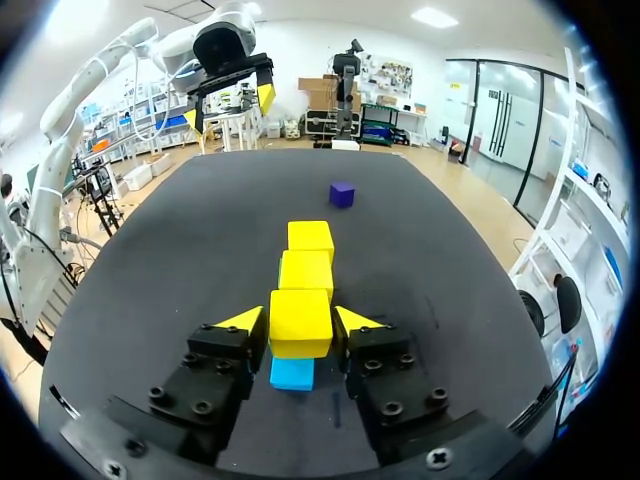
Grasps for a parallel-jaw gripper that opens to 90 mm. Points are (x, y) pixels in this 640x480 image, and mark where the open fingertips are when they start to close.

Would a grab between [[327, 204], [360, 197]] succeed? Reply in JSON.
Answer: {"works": true}

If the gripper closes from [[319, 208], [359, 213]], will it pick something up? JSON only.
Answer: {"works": false, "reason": "misses"}

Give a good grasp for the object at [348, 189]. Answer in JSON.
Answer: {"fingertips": [[323, 196], [359, 200]]}

